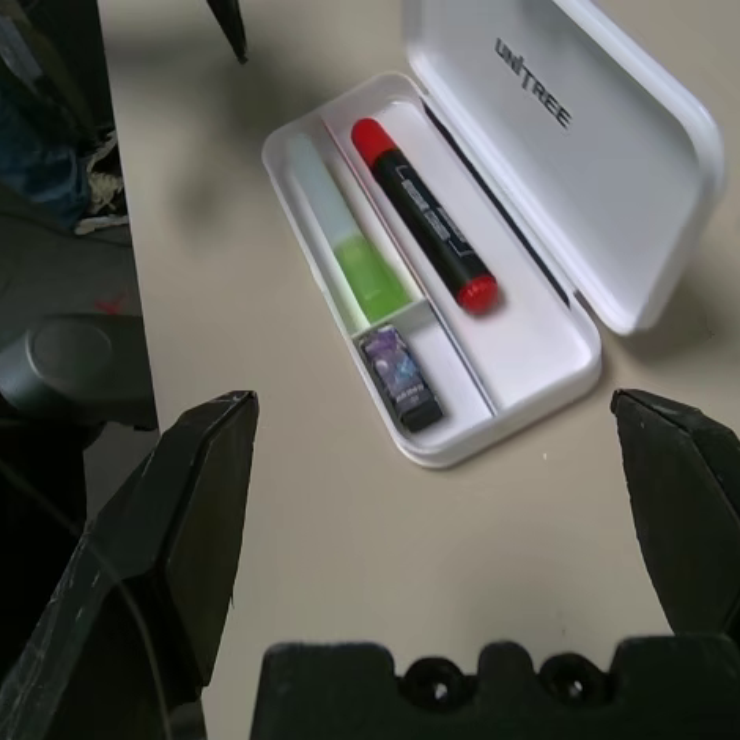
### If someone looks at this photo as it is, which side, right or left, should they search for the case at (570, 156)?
Right

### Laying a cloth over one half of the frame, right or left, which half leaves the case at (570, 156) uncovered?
Left

